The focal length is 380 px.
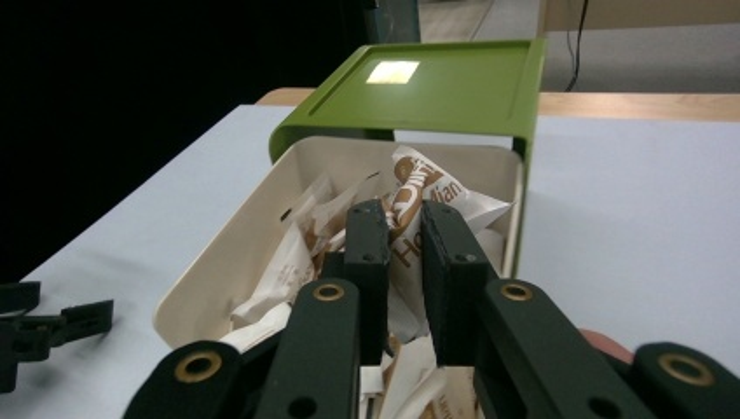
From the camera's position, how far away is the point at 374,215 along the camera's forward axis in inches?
3.73

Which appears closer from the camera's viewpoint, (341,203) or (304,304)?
(304,304)

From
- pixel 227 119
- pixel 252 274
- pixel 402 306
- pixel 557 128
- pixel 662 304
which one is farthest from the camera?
pixel 227 119

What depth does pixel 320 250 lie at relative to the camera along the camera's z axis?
236mm

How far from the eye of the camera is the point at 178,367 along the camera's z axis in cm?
5.7

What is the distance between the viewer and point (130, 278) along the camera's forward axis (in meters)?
0.342

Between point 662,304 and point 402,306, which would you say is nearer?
point 402,306

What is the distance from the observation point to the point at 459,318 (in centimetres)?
7.7

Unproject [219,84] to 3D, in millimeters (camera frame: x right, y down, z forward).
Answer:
(-373, -309, 938)

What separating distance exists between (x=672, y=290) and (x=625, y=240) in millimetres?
45

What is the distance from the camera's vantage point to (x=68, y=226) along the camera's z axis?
69.5 cm

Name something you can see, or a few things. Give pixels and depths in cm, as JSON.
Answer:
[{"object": "drawer", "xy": [236, 245], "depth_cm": 19.6}, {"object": "green box", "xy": [428, 88], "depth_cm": 23.3}]

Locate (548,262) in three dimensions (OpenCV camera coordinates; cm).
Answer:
(12.8, 3.8, 27.1)

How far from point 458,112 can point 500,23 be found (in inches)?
99.36

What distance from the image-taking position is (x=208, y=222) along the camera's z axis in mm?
382

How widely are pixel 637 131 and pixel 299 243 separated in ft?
1.111

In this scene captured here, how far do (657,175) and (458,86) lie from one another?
8.23 inches

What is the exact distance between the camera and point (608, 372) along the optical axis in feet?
0.173
